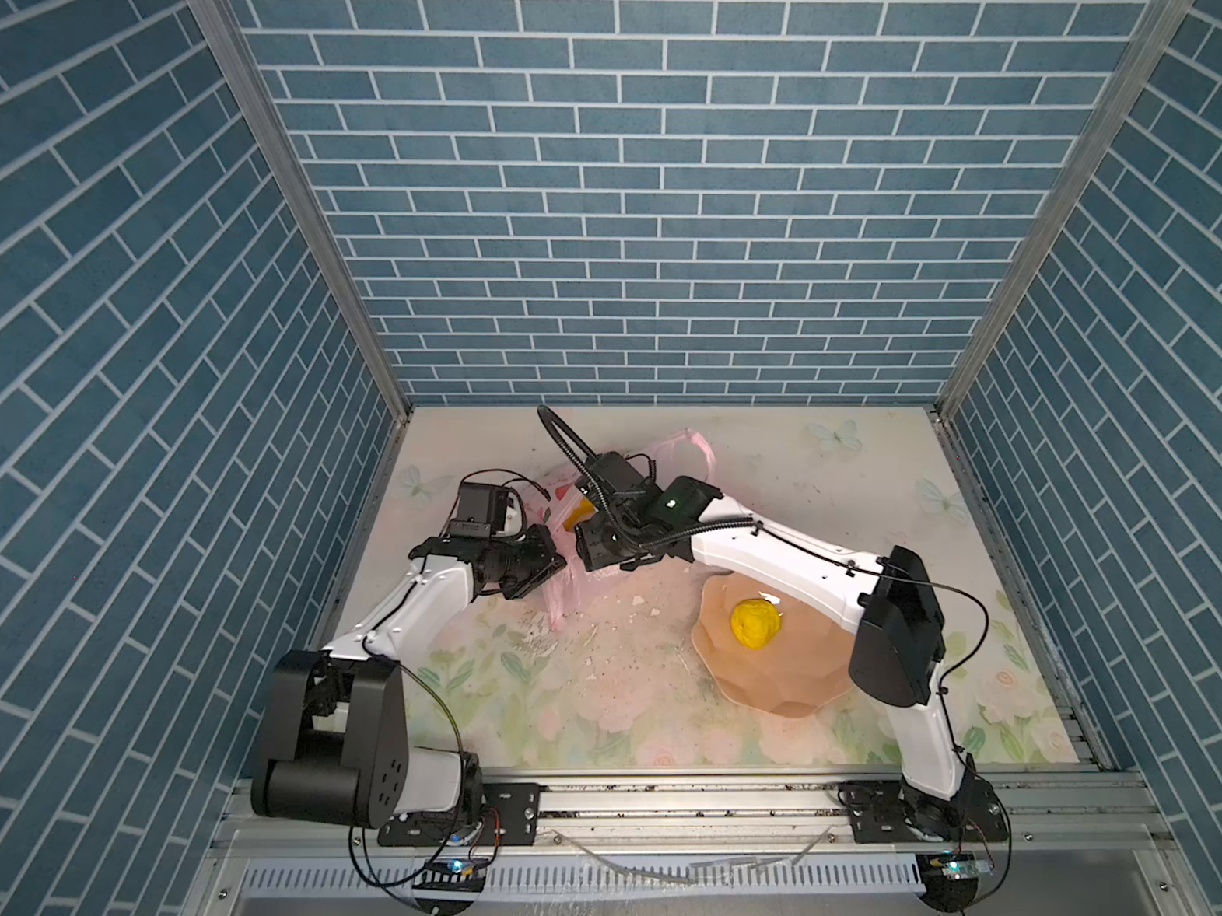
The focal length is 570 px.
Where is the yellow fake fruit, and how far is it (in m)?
(758, 621), 0.864 m
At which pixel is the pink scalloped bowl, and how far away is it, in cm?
(732, 663), 88.1 cm
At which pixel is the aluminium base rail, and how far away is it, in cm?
(722, 816), 76.6 cm
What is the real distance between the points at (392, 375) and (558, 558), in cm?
64.6
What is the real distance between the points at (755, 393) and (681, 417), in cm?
17.1
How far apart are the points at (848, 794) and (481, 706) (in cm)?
52.7
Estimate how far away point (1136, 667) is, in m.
0.791
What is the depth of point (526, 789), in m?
0.770
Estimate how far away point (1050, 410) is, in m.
0.955
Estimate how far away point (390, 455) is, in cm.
121.6
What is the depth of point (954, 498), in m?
1.097
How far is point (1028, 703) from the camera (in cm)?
86.1
